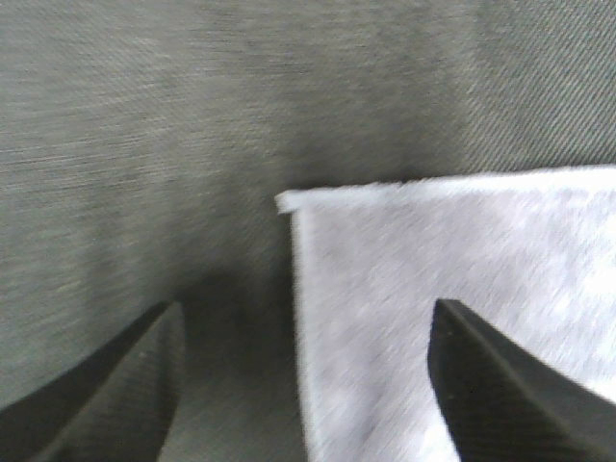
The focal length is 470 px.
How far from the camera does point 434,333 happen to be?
11.8 centimetres

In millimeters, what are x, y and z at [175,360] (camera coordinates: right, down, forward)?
(-30, 35, 111)

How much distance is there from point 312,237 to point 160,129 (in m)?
0.064

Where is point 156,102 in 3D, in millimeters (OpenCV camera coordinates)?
(-52, -37, 165)

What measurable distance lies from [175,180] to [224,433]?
0.280 ft

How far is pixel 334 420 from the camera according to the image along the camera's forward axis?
0.158 m

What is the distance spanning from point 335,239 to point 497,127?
0.070 metres

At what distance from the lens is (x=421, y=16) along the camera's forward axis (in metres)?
0.172

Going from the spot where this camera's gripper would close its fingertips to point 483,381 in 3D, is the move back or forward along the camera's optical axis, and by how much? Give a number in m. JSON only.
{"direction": "back", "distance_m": 0.029}

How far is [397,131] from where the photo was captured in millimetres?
168

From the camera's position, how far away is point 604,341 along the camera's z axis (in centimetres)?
16.5

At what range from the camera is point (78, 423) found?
0.068m

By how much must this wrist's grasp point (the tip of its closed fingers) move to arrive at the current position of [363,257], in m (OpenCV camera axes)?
(0.020, -0.015, 0.043)

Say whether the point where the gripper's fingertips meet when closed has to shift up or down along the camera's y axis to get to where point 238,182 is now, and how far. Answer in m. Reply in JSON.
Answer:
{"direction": "up", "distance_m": 0.041}

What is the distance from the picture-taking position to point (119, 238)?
16.0 cm

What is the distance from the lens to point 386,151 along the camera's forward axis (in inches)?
6.59

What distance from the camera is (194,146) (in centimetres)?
16.4

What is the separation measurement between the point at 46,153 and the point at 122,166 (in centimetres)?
2.5

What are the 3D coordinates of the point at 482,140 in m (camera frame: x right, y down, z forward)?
(0.063, -0.025, 0.169)

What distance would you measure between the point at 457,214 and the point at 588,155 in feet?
0.173

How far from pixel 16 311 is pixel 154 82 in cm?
8.8

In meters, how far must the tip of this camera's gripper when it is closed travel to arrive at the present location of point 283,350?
0.043
